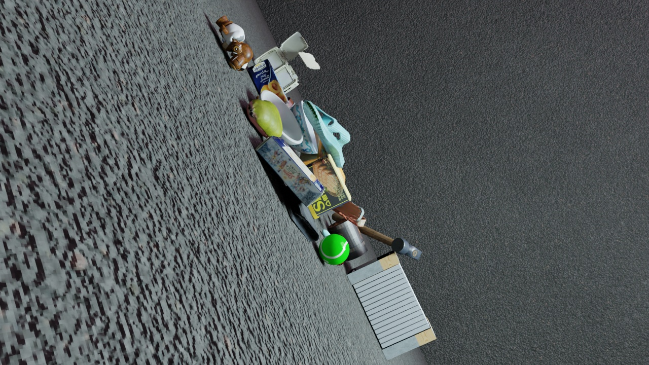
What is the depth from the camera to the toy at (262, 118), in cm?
96.7
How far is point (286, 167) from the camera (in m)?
0.90
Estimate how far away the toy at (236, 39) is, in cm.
103.0
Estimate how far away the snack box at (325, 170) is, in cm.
136.0
